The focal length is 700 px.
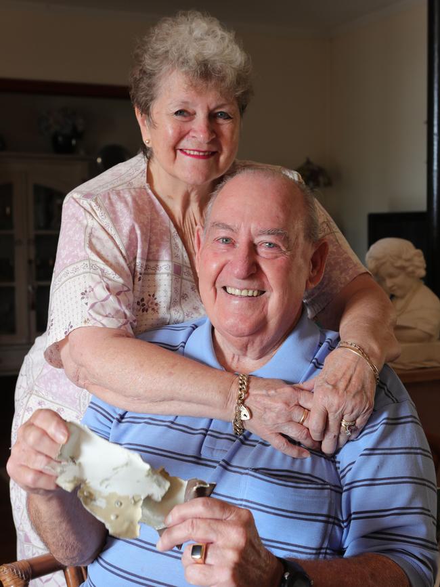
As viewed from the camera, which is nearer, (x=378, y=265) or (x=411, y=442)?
(x=411, y=442)

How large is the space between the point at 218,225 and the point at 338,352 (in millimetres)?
345

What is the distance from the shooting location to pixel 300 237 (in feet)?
4.63

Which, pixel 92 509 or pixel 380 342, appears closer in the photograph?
pixel 92 509

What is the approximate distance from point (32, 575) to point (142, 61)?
45.5 inches

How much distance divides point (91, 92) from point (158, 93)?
450 cm

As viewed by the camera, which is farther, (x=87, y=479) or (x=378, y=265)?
(x=378, y=265)

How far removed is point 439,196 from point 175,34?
3.10 metres

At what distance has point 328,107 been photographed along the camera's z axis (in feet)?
21.8

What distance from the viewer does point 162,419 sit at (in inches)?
54.4

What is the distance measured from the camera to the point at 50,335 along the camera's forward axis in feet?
4.97

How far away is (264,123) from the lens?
643cm

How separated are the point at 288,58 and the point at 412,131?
1637 millimetres

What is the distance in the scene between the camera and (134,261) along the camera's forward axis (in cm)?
159

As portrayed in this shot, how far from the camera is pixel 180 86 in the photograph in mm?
1583

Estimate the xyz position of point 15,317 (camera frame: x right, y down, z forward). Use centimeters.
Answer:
(-203, 24, 698)

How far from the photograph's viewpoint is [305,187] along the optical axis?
146 centimetres

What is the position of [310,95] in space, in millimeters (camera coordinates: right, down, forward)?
(847, -1859, 6586)

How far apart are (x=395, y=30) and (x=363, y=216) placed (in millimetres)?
1542

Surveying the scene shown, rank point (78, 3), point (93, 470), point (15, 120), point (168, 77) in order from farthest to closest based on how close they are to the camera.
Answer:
point (15, 120), point (78, 3), point (168, 77), point (93, 470)

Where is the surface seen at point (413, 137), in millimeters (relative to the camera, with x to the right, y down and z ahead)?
(1499, -1204, 5434)

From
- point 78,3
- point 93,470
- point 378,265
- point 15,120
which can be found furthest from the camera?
point 15,120

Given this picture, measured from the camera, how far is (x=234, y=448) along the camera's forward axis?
4.29ft
